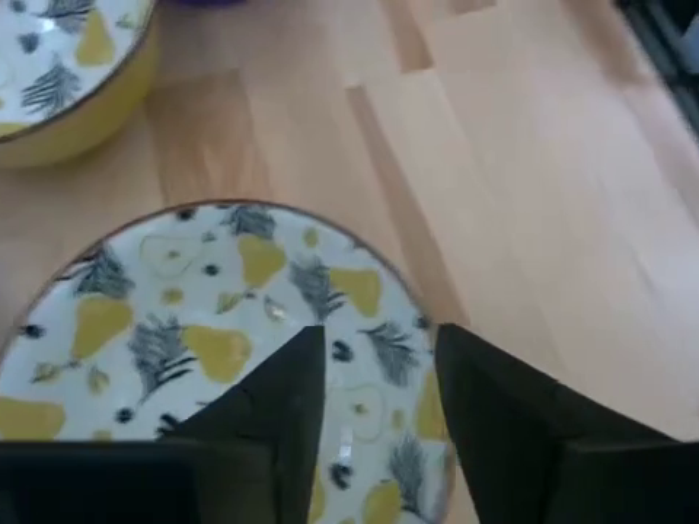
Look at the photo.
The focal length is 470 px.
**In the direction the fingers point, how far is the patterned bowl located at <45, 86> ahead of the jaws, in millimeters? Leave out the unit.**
128

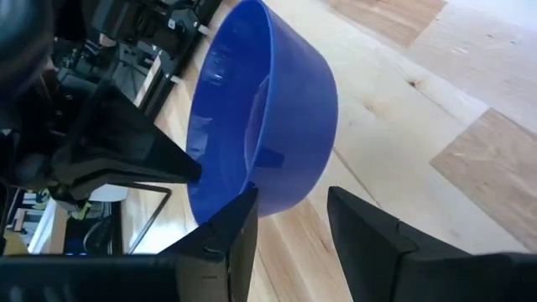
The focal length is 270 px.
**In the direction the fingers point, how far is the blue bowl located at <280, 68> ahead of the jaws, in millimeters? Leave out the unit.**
18

